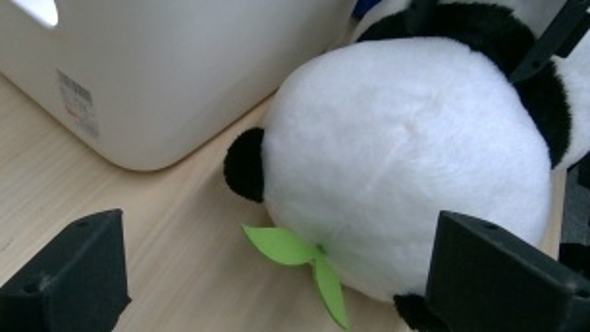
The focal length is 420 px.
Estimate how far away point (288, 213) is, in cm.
19.2
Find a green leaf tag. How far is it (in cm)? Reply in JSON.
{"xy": [276, 242], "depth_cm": 18.6}
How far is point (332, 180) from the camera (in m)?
0.176
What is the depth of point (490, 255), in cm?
8.1
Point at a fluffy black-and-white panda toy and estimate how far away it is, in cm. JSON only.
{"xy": [403, 136], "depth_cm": 16.6}
